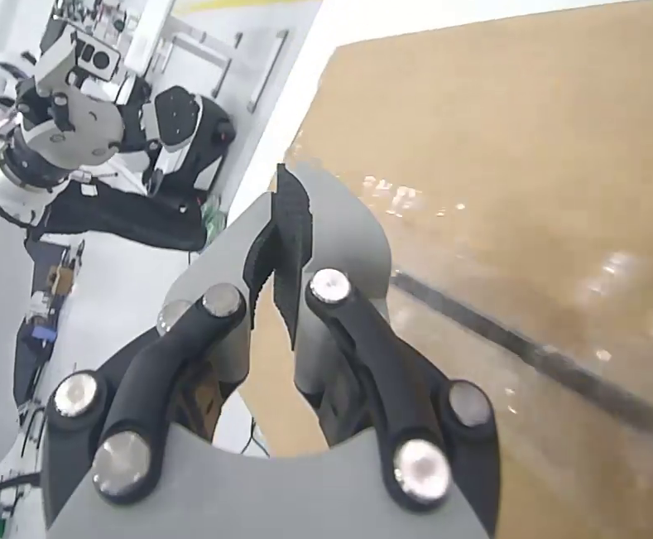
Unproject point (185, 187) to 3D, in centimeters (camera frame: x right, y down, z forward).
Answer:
(-75.9, -42.8, 203.4)

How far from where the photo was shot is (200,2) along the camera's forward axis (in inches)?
128.95

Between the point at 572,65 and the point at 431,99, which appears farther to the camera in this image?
the point at 431,99

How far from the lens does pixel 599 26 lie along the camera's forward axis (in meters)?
0.127

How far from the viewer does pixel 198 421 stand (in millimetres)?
83

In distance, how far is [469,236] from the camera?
152 mm

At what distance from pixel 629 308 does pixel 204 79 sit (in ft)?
10.199

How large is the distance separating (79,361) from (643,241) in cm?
447.8

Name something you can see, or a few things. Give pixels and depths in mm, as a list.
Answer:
- brown lid (594,146): 125 mm

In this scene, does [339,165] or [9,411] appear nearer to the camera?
[339,165]

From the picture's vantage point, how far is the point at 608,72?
0.124 m

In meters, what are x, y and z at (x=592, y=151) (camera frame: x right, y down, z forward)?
(0.084, -0.036, 0.125)

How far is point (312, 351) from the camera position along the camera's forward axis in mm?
91

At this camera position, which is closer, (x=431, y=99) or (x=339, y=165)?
(x=431, y=99)

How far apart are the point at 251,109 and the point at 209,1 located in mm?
1896

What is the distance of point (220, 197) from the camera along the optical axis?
214.8 cm

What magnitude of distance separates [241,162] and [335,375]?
6.916 feet

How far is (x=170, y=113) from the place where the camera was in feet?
1.066
